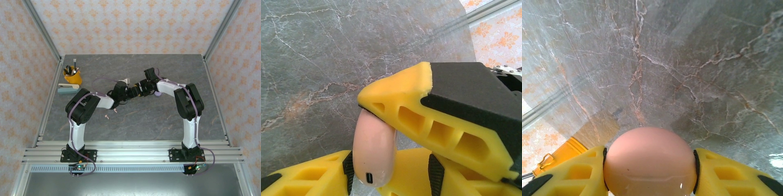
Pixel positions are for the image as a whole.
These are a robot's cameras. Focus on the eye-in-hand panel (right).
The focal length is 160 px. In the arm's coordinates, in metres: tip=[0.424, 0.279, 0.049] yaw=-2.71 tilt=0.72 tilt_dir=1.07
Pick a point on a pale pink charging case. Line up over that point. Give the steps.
Pale pink charging case: pixel (650, 159)
Spot straight below the gripper: (678, 123)
Gap right in the picture ≈ 0.004 m
Gap up in the picture ≈ 0.021 m, ignoring height (the point only appears below the landing spot because of the viewpoint)
Picture right, in the arm's axes = (cos(yaw), sin(yaw)) = (cos(-2.71), sin(-2.71)) = (-0.908, -0.418)
Picture up, in the arm's axes = (-sin(yaw), cos(yaw)) = (0.418, -0.908)
Move = gap right × picture right + gap up × picture up = 0.004 × (-0.908, -0.418) + 0.021 × (0.418, -0.908) = (0.005, -0.021) m
Goal = tip + move = (0.424, 0.279) + (0.005, -0.021) = (0.429, 0.258) m
Distance to move = √(0.005² + (-0.021)²) = 0.022 m
Lined up before the move (within 0.02 m)? 0.022 ≥ 0.02, so no
